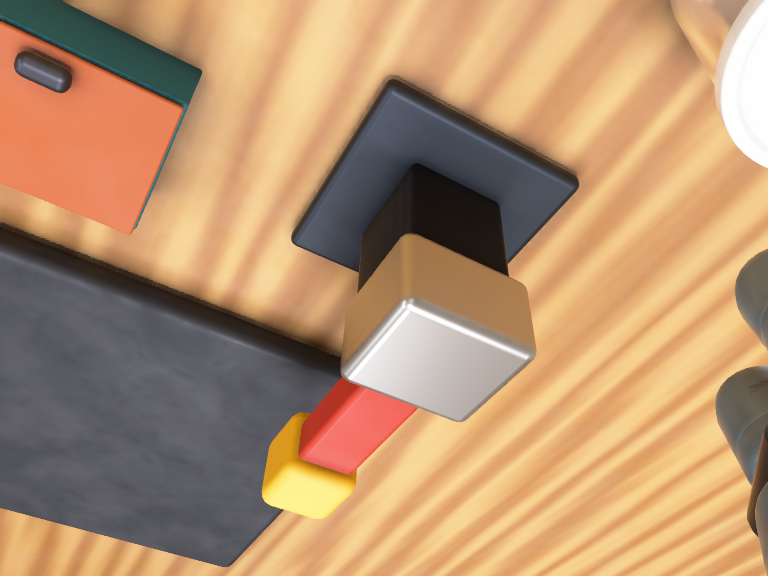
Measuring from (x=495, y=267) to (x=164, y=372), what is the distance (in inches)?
10.07

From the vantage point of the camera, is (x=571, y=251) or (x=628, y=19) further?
(x=571, y=251)

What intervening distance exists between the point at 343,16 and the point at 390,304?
5.50 inches

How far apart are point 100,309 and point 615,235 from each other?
1.034 feet

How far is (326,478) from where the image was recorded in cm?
40.0

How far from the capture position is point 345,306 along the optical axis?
475 millimetres

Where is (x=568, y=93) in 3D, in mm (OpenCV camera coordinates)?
(92, -97, 365)

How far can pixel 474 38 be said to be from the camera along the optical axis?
1.136 ft

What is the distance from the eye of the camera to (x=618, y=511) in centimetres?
64.4

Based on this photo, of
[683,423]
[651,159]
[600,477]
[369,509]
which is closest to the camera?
[651,159]

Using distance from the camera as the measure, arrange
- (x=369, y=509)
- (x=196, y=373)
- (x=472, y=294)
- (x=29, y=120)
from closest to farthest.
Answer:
(x=472, y=294), (x=29, y=120), (x=196, y=373), (x=369, y=509)

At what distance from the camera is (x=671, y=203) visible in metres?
0.410

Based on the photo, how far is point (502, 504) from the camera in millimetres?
642

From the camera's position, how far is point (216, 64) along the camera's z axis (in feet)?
1.181

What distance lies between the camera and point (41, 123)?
34.1cm

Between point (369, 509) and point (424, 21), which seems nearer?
point (424, 21)

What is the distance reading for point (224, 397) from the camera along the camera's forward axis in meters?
0.511

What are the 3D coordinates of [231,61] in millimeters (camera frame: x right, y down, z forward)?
(-75, -111, 359)

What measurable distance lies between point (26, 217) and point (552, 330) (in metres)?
0.335

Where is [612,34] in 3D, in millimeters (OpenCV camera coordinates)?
(107, -119, 343)

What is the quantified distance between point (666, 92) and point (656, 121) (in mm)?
16

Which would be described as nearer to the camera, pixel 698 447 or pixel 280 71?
pixel 280 71

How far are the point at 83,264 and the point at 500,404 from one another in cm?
30.4
